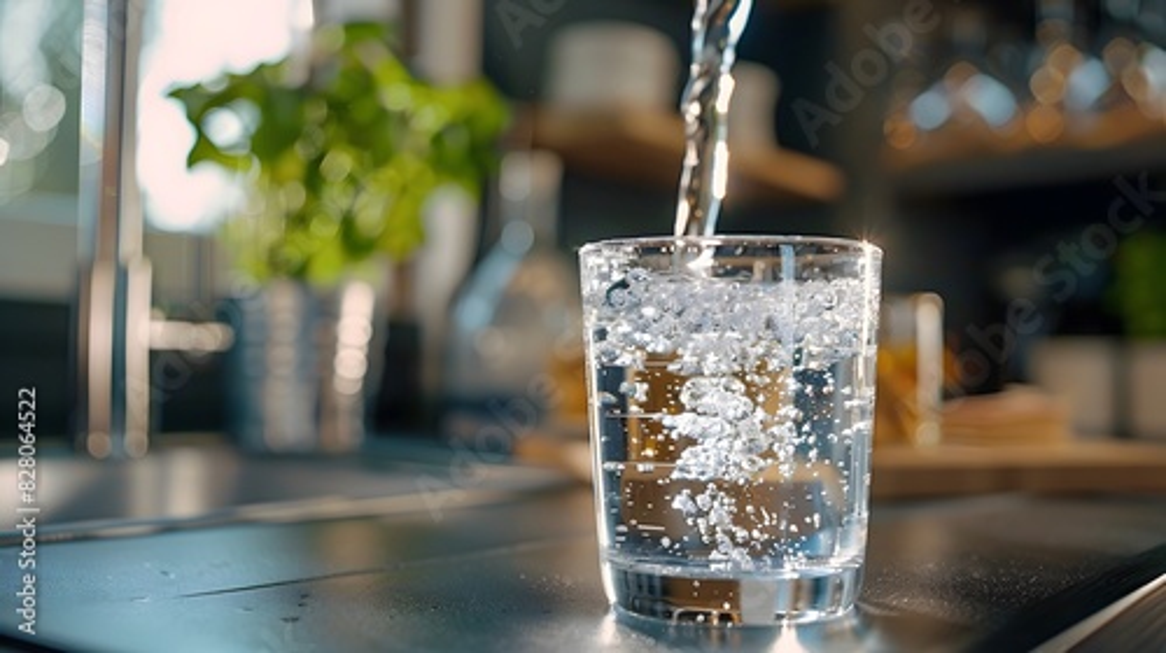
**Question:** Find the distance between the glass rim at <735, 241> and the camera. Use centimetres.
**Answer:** 58.6

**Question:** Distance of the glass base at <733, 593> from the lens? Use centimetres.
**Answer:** 58.3

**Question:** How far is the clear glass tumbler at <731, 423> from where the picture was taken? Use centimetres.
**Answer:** 58.9

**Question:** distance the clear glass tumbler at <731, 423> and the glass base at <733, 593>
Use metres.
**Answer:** 0.050

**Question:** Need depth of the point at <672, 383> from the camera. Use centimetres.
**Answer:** 59.0

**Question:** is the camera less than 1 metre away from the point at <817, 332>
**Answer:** Yes

